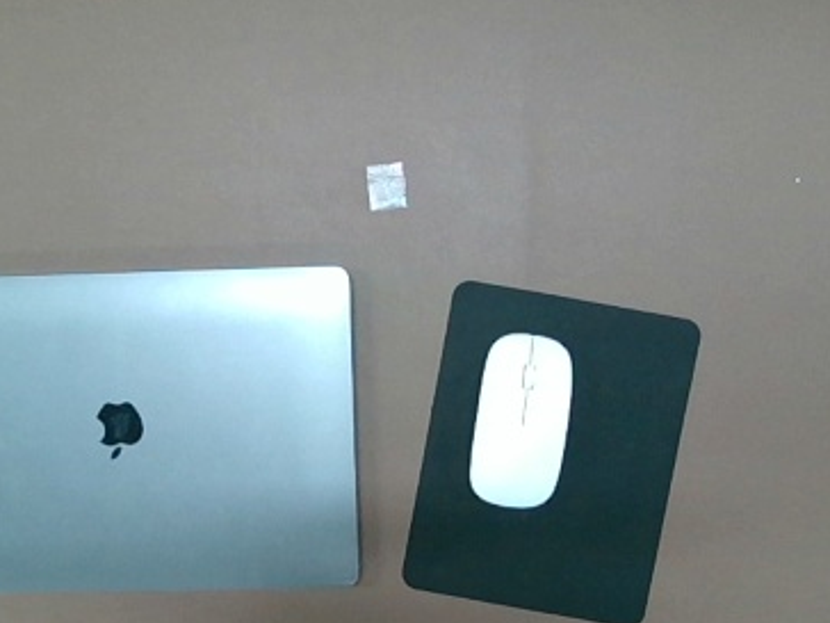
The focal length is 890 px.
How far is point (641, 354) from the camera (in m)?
0.575
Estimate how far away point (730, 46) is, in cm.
56.3
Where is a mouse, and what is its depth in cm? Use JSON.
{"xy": [523, 416], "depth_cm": 57.8}
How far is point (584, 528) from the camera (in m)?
0.581
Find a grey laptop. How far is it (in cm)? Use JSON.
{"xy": [117, 430], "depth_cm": 57.7}
